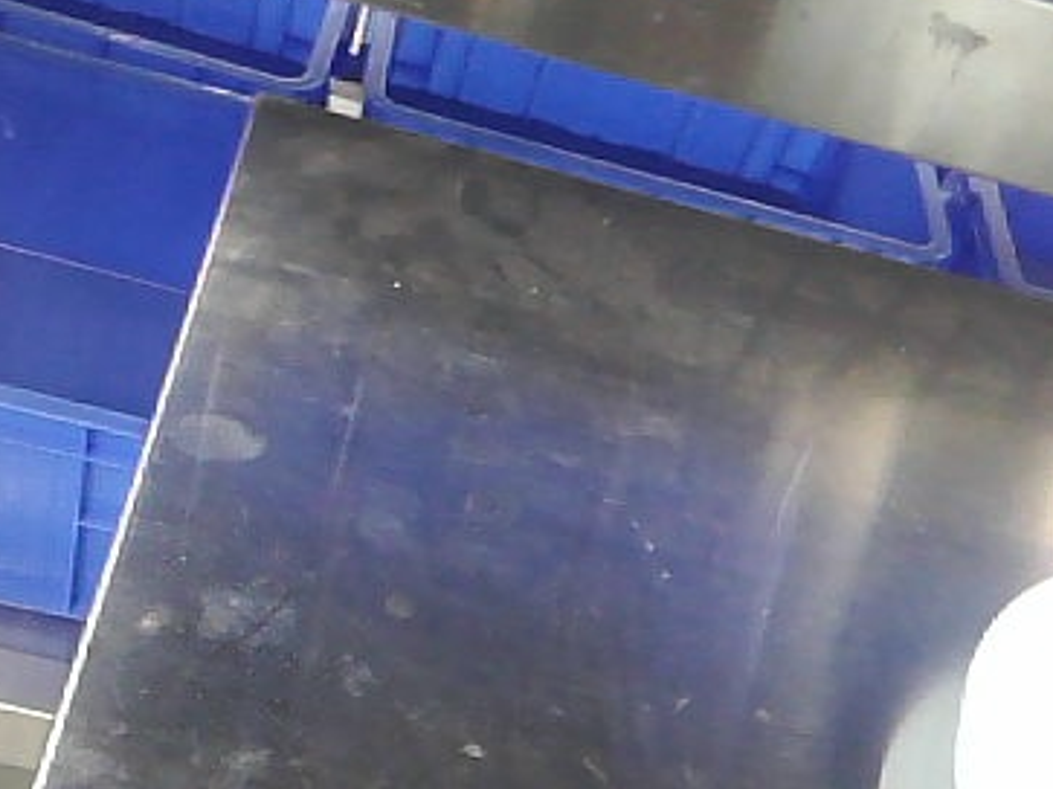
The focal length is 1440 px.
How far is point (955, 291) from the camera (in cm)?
51.0
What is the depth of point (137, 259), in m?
1.021
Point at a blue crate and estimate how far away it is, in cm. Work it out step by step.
Location: (448, 85)
Edges: (369, 62), (946, 218)
Size in the image = √((946 - 369)² + (218 - 62)²) = 598 px
Physical size ≈ 41.5 cm
Distance from the camera = focal length × physical size / size in the image = 1440 × 41.5 / 598 = 99.9 cm
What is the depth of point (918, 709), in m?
0.380
